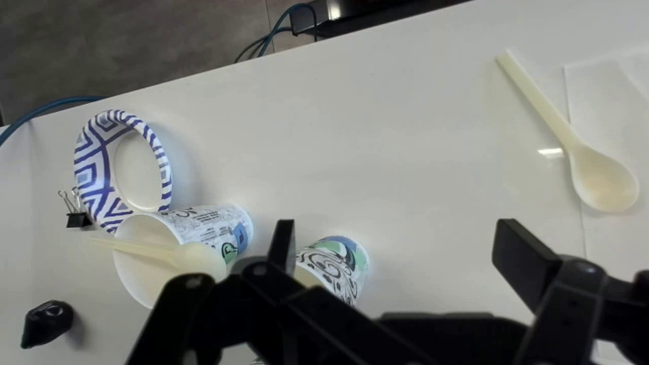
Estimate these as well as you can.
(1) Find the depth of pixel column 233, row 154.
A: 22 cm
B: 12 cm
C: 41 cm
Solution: C
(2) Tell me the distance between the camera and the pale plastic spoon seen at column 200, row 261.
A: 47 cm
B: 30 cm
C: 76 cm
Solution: B
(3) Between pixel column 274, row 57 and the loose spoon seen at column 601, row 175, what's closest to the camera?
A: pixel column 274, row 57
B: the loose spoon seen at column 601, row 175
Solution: B
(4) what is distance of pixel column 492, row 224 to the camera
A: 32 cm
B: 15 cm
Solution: A
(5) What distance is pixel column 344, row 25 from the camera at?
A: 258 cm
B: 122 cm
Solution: B
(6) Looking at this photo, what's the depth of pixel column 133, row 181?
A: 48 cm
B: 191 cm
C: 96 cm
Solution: A
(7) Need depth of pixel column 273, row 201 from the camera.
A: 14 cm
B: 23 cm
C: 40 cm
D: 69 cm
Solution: C
